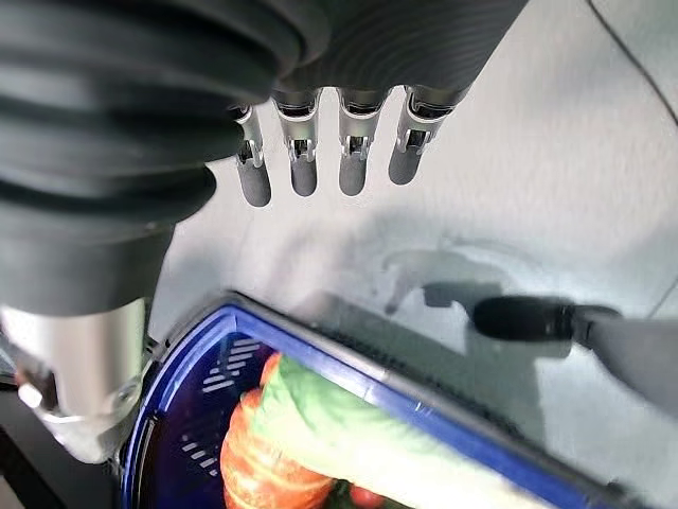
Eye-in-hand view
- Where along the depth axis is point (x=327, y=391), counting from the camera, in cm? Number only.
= 33.8
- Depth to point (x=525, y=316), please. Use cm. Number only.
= 52.8
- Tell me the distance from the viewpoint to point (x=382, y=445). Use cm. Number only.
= 32.3
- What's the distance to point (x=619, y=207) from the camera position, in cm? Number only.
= 53.8
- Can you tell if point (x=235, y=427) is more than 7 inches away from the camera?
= Yes
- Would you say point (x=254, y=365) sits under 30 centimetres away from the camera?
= No
